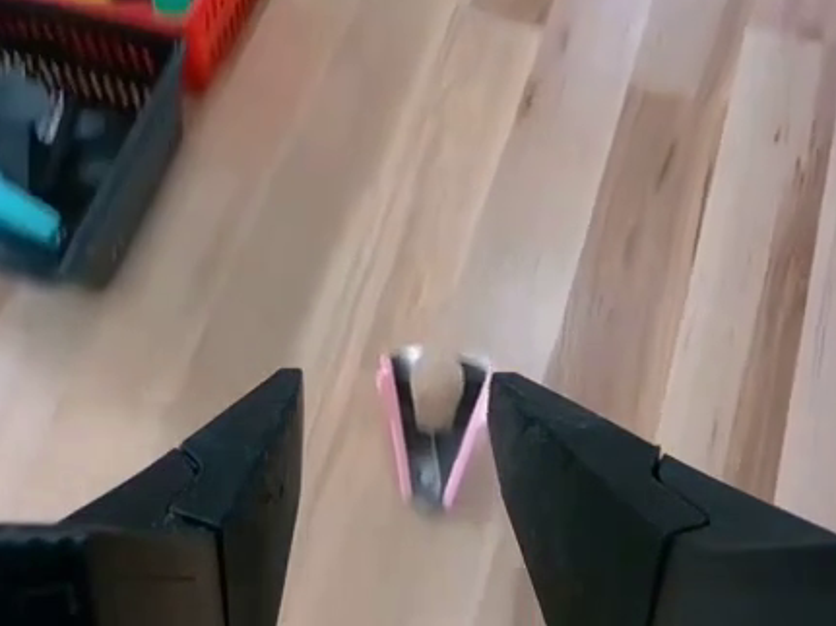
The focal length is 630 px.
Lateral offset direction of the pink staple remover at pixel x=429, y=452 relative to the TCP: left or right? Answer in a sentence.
For alignment with the pink staple remover at pixel x=429, y=452, the direction of travel is right.

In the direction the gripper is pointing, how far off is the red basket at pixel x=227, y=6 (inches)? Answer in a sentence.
The fingertips would draw level with the red basket at pixel x=227, y=6 after a forward move of 8.4 in.

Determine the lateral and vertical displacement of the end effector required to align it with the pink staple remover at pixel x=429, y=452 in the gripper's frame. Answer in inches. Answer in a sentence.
To line the gripper up with the pink staple remover at pixel x=429, y=452 in its own frame, it should move 0.9 in to the right and 3.1 in down.

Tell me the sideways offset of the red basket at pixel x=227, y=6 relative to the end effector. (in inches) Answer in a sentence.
To line the gripper up with the red basket at pixel x=227, y=6, it needs to move 2.5 in to the left.

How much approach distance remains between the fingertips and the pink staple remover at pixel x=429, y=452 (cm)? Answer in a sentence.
The pink staple remover at pixel x=429, y=452 lies ahead of the gripper tips, along the gripper axis, by 10.7 cm.

